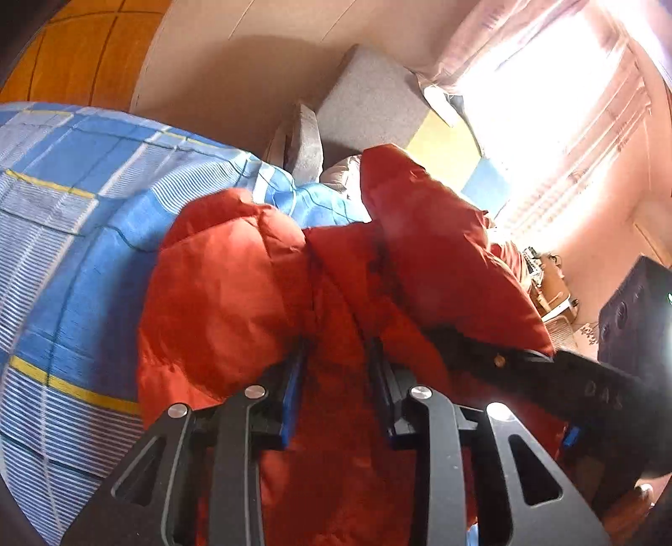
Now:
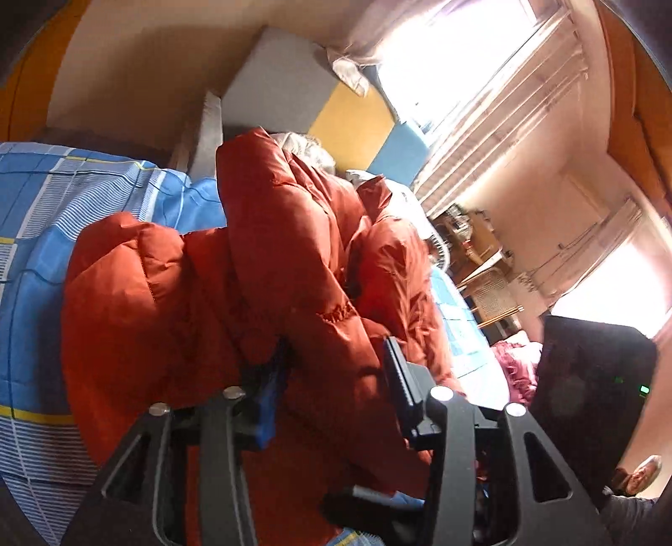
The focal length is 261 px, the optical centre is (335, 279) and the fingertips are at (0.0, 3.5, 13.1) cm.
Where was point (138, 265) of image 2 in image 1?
[260, 242]
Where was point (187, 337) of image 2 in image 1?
[311, 328]
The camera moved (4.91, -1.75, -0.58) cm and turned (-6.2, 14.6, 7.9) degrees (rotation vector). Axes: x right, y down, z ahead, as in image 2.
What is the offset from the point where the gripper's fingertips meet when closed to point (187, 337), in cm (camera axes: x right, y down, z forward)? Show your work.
Same point in image 1: (311, 328)
Lens distortion: too large to triangulate
Depth by eye: about 14.0 cm
Right of the camera: about -9.2 cm
Down from the camera: about 3.6 cm
Offset = (right, down, depth) - fingertips = (-9.2, 3.6, 14.0) - (0.0, 3.5, 13.1) = (-9.2, 0.1, 0.9) cm
Would the fingertips close on that exact spot? no
